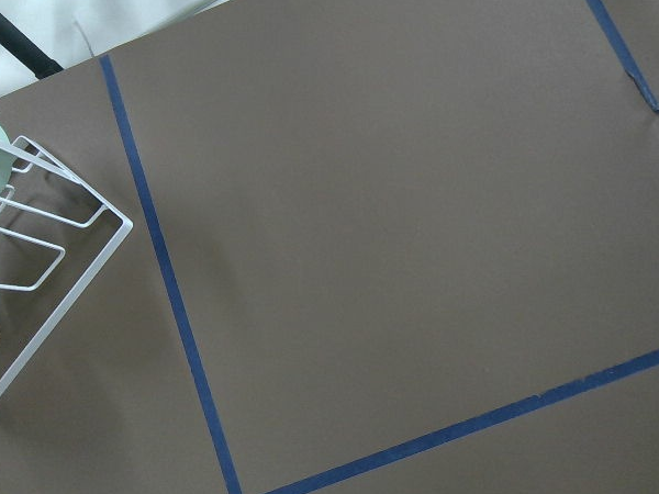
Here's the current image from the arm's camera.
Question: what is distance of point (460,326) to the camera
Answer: around 37.8 cm

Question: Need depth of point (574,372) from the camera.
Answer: around 36.3 cm

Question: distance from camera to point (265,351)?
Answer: around 39.5 cm

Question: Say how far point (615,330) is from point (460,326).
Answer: around 10.9 cm

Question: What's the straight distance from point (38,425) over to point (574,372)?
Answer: around 41.3 cm

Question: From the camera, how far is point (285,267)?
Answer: around 40.3 cm

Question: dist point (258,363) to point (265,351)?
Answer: around 1.0 cm

